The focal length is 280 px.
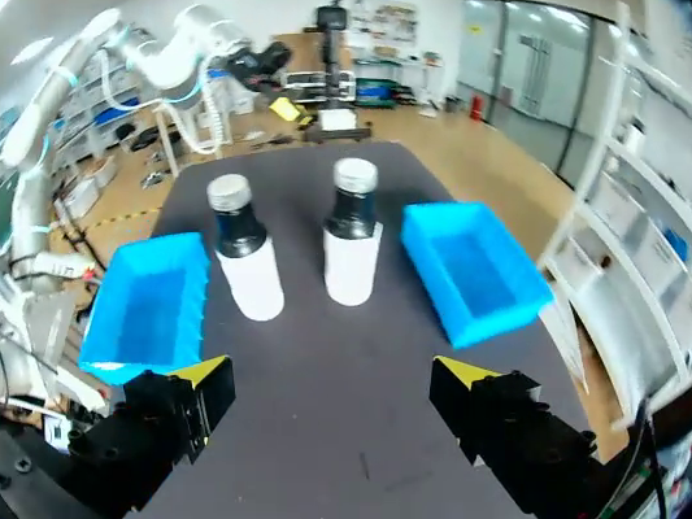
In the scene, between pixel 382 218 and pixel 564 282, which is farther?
pixel 564 282

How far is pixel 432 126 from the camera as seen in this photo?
10.357 ft

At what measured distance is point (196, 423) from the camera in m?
0.07

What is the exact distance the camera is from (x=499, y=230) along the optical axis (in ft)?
1.43

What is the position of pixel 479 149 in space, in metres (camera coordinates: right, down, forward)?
(1.560, -1.291, 2.761)

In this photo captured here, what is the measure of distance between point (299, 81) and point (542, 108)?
134.04 inches

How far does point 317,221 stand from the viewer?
0.52 metres

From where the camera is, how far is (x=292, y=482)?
0.22 meters

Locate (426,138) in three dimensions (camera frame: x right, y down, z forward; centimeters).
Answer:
(91.4, -138.6, 282.1)

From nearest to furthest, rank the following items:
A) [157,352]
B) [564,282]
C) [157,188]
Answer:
[157,352] → [564,282] → [157,188]

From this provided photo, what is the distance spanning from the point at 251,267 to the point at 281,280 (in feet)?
0.42

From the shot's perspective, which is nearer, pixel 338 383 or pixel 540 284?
pixel 338 383

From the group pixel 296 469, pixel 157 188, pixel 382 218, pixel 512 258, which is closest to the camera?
pixel 296 469

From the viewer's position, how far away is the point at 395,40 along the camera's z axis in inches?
132.31

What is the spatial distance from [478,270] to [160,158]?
311.9 centimetres

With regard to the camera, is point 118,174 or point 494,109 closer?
point 118,174

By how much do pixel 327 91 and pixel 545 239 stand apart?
2.34 m

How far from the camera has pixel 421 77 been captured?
3834mm

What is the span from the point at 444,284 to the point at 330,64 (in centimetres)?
253.9

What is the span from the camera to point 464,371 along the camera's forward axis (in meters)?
0.09

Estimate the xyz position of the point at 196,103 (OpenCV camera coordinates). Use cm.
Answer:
(-34.8, -37.0, 49.8)

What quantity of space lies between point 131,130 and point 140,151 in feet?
3.35

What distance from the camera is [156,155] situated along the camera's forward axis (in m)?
2.27
